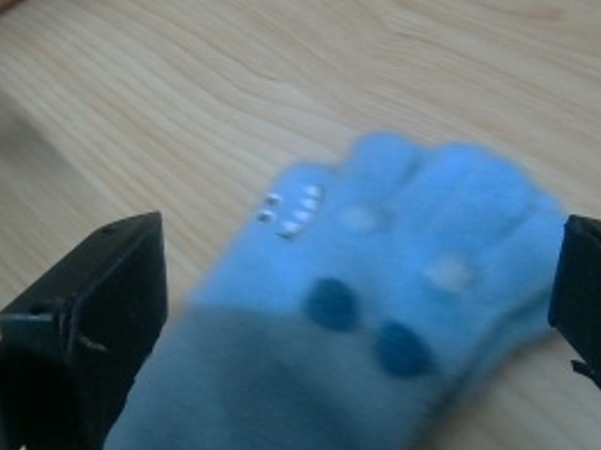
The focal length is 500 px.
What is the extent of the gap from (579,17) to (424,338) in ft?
0.504

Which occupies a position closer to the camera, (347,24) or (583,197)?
(583,197)

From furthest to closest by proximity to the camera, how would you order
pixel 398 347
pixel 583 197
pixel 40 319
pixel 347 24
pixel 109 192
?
pixel 347 24 → pixel 109 192 → pixel 583 197 → pixel 398 347 → pixel 40 319

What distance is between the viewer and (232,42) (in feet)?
0.706

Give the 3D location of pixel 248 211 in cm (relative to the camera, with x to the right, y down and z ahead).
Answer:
(-1.8, -0.5, 17.2)

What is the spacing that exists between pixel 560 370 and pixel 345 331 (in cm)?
5.9

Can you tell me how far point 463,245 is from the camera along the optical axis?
135mm

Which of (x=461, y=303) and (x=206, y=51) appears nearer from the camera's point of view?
(x=461, y=303)

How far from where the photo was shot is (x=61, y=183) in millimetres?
190

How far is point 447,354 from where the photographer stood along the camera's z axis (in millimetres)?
123

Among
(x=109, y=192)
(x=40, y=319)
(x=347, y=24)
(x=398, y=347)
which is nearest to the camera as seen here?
(x=40, y=319)

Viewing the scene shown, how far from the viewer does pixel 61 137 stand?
20.1cm

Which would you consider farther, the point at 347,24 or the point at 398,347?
the point at 347,24

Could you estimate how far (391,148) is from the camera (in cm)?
15.5

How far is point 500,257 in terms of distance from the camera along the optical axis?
0.133 m

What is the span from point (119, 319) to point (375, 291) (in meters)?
0.074

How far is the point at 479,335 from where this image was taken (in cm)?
12.4

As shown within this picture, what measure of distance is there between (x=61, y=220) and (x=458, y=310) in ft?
0.456

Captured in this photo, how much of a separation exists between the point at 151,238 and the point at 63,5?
213 mm

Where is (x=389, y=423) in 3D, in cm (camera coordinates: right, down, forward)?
(2.1, 4.7, 11.9)

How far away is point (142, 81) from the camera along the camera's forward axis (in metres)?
0.211

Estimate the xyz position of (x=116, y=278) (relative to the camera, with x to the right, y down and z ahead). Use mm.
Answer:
(-27, 8, 75)

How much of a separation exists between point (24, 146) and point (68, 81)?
3.6 centimetres
